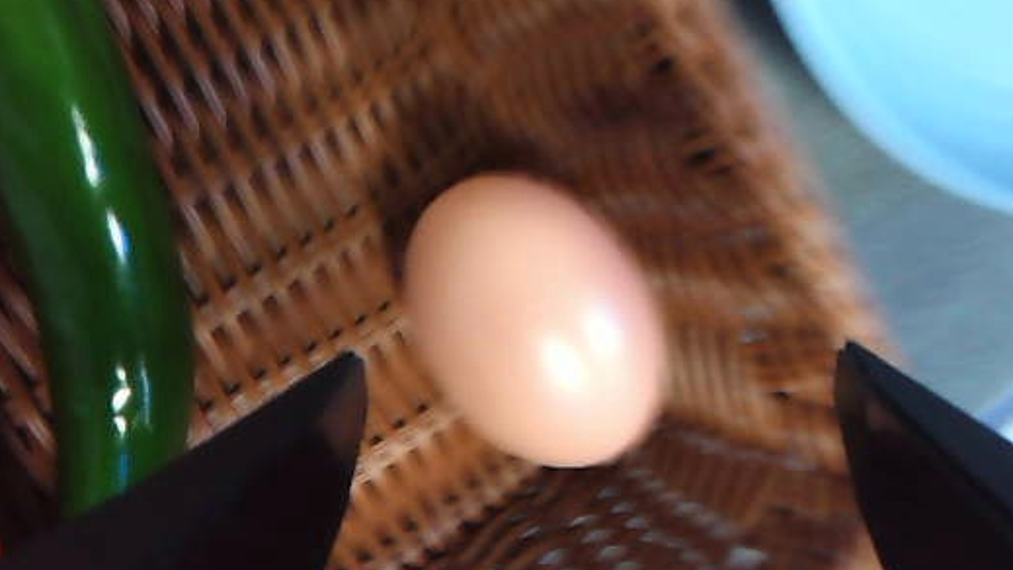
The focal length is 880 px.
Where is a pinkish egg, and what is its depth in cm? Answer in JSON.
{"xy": [535, 319], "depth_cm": 15.9}
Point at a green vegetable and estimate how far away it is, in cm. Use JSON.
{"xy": [73, 180], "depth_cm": 14.1}
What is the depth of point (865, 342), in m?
0.165
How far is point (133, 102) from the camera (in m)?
0.154
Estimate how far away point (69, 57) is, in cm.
14.1
